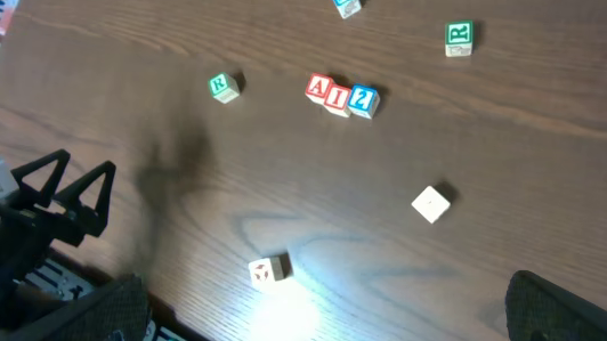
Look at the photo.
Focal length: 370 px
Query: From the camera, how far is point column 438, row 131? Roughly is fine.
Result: Around 44 cm
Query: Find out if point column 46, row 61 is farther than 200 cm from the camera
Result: Nope
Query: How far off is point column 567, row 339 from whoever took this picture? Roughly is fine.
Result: Around 7 cm
